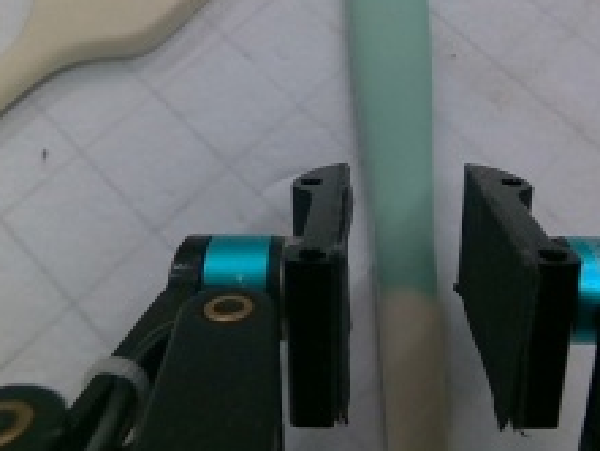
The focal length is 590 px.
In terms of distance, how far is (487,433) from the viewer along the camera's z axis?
105 millimetres

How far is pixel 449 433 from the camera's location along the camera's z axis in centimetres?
10.5

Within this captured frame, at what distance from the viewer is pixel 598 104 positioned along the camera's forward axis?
12.3 centimetres

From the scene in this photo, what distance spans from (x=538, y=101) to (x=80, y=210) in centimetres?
9.8

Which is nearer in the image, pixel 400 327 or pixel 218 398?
pixel 218 398

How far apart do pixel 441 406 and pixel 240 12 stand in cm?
9.3

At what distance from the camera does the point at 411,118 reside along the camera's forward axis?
0.105 metres

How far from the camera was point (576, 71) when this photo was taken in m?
0.126

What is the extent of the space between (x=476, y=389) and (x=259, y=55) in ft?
0.267

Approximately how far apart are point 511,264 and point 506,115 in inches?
2.42

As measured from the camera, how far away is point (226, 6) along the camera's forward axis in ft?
0.434

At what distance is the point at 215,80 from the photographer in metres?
0.127

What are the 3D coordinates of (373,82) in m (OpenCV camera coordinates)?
(0.014, -0.028, 0.111)

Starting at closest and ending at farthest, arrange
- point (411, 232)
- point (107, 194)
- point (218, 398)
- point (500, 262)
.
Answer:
point (218, 398) < point (500, 262) < point (411, 232) < point (107, 194)

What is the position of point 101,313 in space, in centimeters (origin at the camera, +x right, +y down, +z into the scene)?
(-3.6, 1.6, 11.3)

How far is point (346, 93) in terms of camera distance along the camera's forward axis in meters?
0.125

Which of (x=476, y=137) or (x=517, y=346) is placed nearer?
(x=517, y=346)
